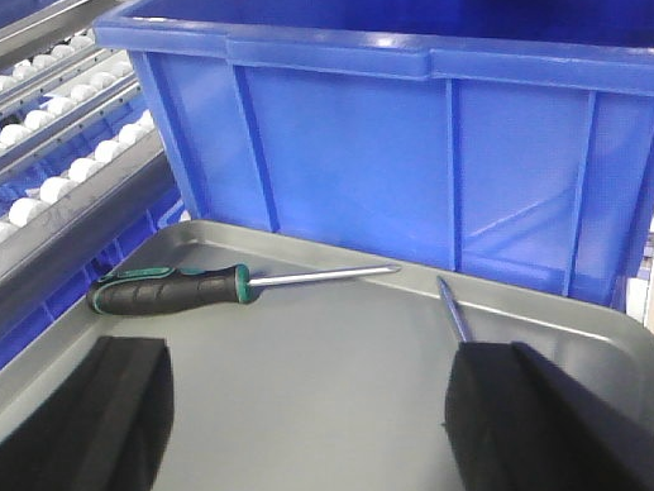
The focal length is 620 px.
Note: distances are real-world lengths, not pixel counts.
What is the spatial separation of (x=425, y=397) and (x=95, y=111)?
0.59m

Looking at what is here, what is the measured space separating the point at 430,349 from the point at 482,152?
11.7 centimetres

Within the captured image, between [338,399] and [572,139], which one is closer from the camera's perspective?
[572,139]

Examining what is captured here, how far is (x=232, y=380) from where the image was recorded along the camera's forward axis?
36.9 cm

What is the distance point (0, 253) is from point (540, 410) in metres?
0.46

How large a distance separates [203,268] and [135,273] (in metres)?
0.05

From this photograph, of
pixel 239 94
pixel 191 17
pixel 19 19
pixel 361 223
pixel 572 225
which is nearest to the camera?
pixel 572 225

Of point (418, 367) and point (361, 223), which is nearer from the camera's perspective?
point (418, 367)

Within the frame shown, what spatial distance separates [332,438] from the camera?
13.05 inches

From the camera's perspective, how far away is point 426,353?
0.36 meters

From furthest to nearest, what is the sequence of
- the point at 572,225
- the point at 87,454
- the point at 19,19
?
the point at 19,19 → the point at 572,225 → the point at 87,454

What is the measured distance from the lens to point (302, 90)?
1.185 feet

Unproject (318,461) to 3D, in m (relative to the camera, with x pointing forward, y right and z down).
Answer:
(0.322, -0.005, 0.108)

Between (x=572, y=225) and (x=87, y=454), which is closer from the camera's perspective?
(x=87, y=454)

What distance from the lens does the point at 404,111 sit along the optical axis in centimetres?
33.9

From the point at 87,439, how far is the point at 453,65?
0.26 meters

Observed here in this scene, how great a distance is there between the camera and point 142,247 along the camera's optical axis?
0.46m

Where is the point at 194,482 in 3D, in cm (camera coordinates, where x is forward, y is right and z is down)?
(32.2, -6.7, 11.9)

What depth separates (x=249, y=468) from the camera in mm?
324

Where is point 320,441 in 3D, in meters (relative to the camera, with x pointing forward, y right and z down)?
(0.331, -0.003, 0.101)

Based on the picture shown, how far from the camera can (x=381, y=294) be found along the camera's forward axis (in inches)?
15.99

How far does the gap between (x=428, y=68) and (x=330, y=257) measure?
163 mm

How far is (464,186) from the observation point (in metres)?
0.35
